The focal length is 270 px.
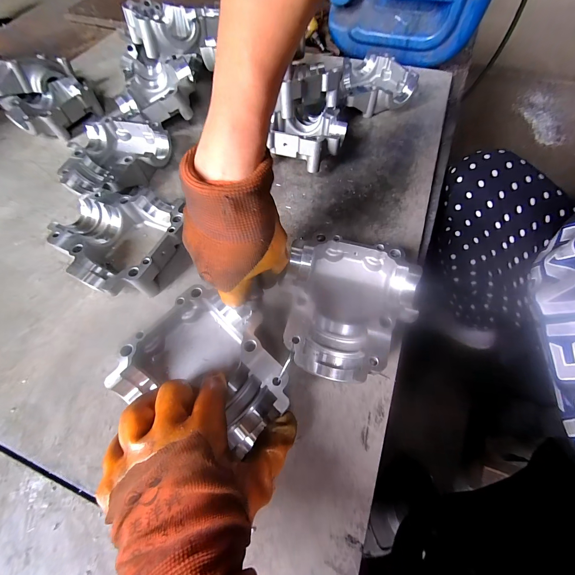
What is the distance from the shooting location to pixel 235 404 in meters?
0.248

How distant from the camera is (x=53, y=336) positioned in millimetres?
305

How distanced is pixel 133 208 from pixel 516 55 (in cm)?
181.4

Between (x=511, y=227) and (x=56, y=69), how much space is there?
0.798 metres

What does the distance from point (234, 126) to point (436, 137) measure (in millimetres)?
417

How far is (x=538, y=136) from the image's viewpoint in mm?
1109

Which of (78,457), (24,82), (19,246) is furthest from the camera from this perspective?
(24,82)

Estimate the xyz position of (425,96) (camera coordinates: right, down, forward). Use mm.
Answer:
(248, -343, 490)

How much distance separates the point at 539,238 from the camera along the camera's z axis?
371mm

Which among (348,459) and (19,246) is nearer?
(348,459)

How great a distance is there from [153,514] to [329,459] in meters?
0.141

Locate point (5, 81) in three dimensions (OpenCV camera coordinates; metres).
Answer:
(-0.472, -0.345, 0.458)

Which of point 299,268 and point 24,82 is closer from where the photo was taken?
point 299,268

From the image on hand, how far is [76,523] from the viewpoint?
22.9cm

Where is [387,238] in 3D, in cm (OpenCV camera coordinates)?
(12.9, -6.4, 35.3)

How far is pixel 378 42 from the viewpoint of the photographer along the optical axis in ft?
1.785

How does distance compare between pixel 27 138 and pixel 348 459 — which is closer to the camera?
pixel 348 459

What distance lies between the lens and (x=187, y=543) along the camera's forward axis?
0.506 feet

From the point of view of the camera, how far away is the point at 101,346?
0.297 m

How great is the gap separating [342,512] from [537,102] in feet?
5.753

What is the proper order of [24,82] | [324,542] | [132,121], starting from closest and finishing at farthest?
[324,542], [132,121], [24,82]

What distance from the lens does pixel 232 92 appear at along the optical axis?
16.7 cm

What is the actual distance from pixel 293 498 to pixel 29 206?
517 millimetres
